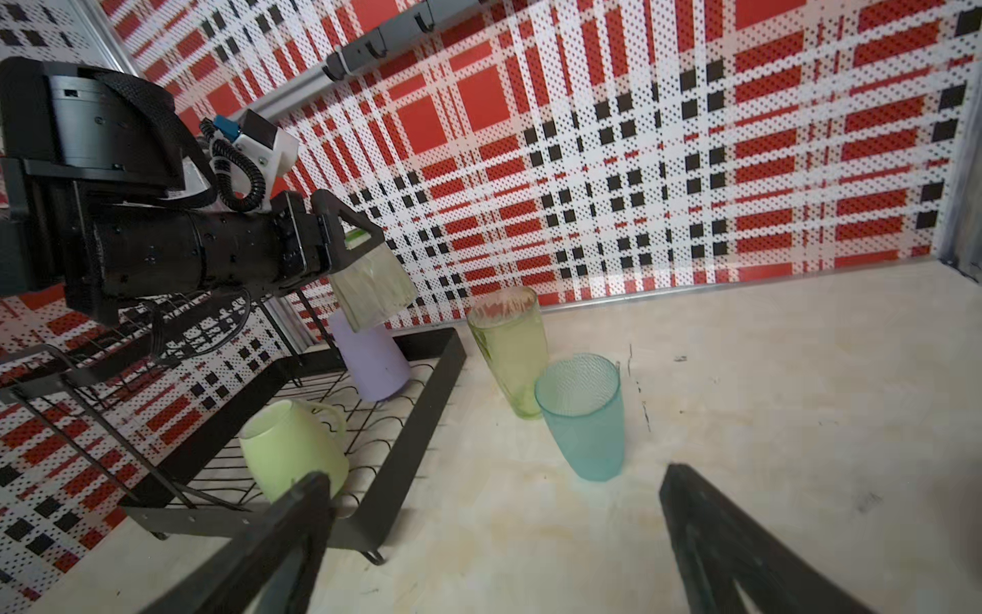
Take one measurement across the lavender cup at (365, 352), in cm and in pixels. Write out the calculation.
True size ≈ 7.6 cm
Endpoints: (345, 362), (393, 340)
Apparent size = √((393 - 345)² + (362 - 340)²) = 53 px
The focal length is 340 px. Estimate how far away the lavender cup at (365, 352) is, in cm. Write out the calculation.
Depth = focal length × true size / apparent size = 340 × 7.6 / 53 = 48.8 cm
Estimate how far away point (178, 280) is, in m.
0.239
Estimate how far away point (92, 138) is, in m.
0.197
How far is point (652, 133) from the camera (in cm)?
49.9
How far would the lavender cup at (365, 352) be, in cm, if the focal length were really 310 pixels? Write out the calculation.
Depth = focal length × true size / apparent size = 310 × 7.6 / 53 = 44.5 cm
